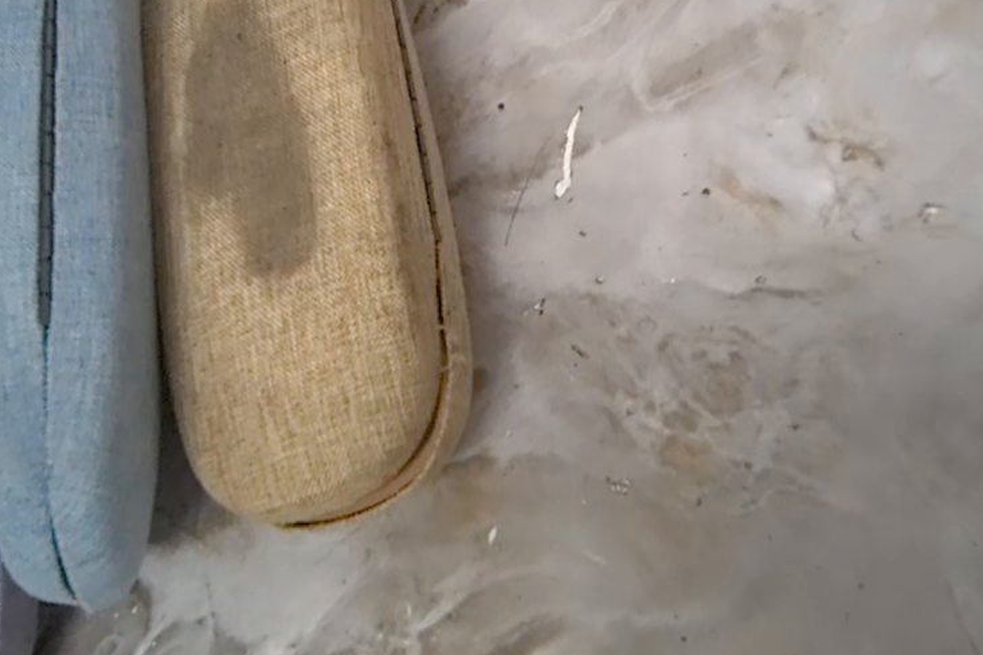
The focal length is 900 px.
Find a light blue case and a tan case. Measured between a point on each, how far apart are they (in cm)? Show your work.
Light blue case: at (61, 231), depth ≈ 17.4 cm
Tan case: at (312, 298), depth ≈ 17.2 cm
Difference in the image plane ≈ 5.0 cm
Depth difference = 17.4 − 17.2 = 0.2 cm
Distance = √(difference in the image plane² + depth difference²) = √(5.0² + 0.2²) = 5.0 cm
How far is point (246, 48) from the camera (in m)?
0.191
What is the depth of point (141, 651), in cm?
20.5
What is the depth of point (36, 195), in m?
0.177
